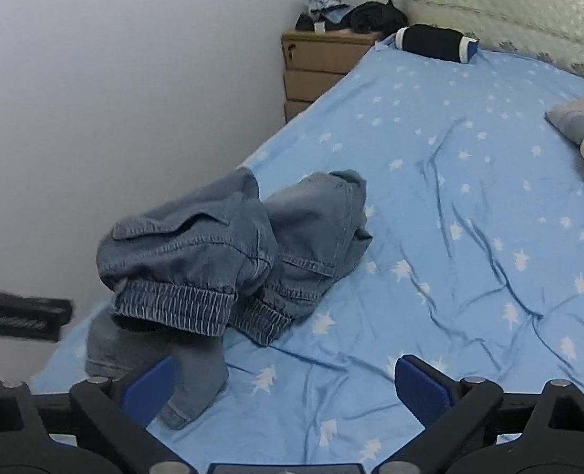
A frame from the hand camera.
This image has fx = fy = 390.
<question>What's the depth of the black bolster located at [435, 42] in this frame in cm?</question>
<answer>Somewhere near 119.4 centimeters.</answer>
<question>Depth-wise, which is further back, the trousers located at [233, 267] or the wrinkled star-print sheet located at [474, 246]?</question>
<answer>The wrinkled star-print sheet.</answer>
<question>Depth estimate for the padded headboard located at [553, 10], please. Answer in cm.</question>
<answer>I'd estimate 103.6 centimeters.</answer>
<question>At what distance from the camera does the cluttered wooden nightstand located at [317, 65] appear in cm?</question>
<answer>Its depth is about 143.9 centimeters.</answer>
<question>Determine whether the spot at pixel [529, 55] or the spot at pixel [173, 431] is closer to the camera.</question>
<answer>the spot at pixel [173, 431]</answer>
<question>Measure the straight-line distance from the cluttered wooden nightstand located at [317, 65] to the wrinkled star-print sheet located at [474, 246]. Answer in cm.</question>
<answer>Approximately 113.2 centimeters.</answer>
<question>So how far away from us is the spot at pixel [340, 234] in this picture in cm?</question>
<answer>Around 51.0 centimeters.</answer>
